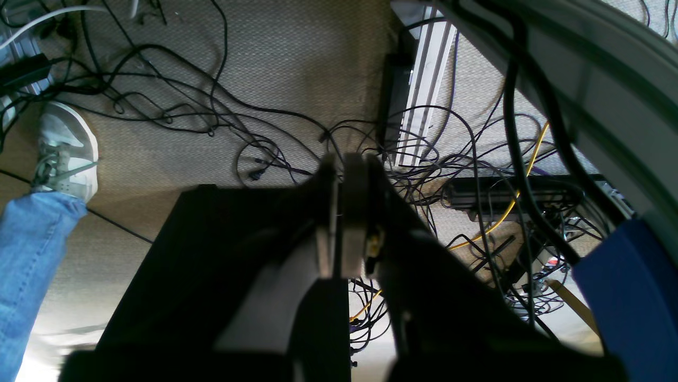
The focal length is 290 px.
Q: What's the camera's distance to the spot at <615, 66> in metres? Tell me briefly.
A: 0.148 meters, roughly.
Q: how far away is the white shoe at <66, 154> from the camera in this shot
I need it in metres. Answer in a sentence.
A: I'd say 0.670 meters.
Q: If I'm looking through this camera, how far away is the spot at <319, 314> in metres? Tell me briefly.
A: About 0.513 meters.
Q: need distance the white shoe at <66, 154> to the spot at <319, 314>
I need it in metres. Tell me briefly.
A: roughly 0.703 meters
